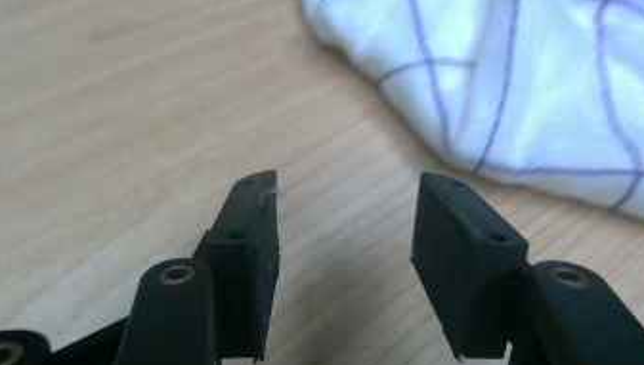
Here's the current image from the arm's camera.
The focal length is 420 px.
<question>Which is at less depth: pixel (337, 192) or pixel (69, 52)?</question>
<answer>pixel (337, 192)</answer>
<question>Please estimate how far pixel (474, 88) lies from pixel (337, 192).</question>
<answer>0.058 m</answer>
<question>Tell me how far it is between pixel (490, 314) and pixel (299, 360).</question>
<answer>0.058 m</answer>
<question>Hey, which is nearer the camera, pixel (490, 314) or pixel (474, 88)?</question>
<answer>pixel (490, 314)</answer>
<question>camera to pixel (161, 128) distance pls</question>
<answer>0.153 m</answer>
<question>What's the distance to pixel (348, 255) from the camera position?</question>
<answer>0.130 m</answer>
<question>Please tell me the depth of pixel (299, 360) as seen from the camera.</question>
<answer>0.113 m</answer>
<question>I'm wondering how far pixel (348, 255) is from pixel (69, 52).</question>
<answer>0.145 m</answer>
